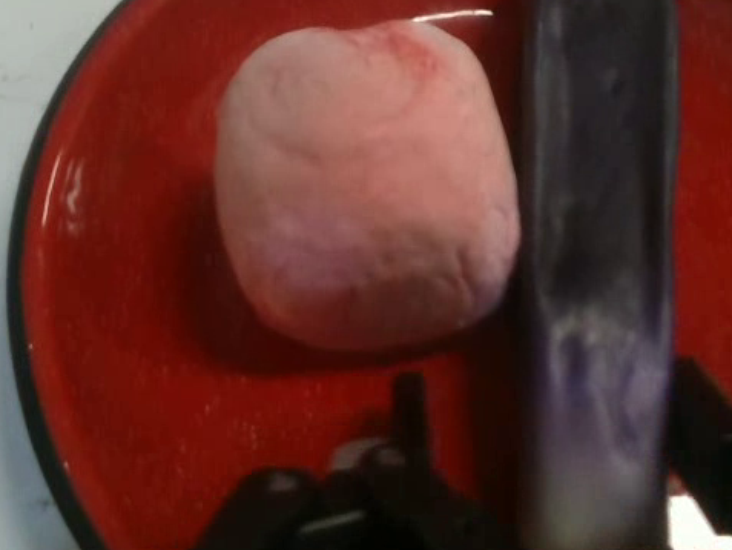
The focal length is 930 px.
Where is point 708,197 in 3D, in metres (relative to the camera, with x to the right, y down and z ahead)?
(0.092, -0.021, 0.250)

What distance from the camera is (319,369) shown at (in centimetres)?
21.9

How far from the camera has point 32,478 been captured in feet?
0.674

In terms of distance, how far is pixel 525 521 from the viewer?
0.193 metres

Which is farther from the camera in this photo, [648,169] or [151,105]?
[151,105]

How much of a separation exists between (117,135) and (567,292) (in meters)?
0.111

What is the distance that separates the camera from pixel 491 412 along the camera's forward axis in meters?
0.216

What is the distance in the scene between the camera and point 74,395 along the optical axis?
187mm

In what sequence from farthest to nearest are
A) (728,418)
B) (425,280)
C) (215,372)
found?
(215,372) > (425,280) > (728,418)

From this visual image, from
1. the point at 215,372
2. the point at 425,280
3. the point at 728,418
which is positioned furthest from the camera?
the point at 215,372

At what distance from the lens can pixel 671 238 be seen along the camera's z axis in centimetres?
20.5

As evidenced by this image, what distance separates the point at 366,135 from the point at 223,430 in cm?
7.7

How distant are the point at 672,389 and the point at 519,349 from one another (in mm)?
33

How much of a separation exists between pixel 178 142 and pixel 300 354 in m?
0.065

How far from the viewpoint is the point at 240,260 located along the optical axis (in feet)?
0.634

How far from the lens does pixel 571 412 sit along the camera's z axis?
0.626 feet

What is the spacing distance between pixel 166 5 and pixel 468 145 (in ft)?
0.306

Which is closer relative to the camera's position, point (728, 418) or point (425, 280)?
point (728, 418)

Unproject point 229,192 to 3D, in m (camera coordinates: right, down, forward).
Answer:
(-0.028, -0.017, 0.187)

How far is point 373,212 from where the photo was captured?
18.2 centimetres

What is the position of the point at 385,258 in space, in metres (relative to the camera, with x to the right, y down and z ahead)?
(0.004, -0.003, 0.188)

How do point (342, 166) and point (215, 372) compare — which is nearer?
point (342, 166)

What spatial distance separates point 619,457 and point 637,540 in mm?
16
